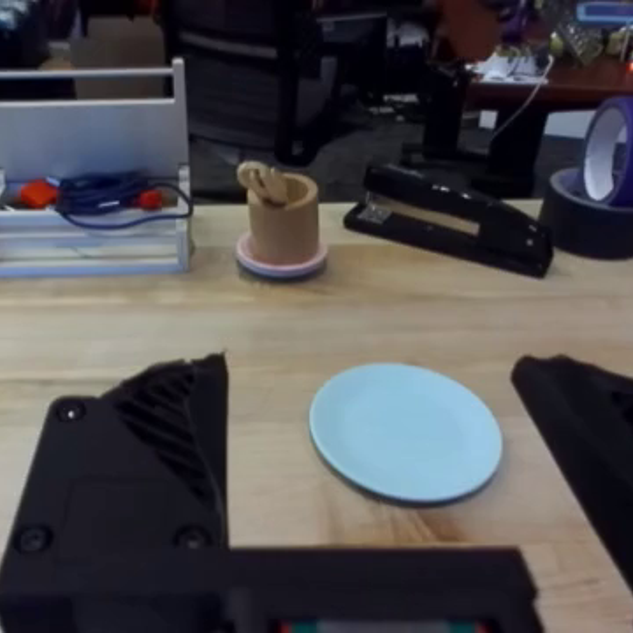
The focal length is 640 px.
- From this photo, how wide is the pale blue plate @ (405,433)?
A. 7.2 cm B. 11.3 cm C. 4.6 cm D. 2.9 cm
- B.
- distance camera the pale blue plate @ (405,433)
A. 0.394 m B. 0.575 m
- A.
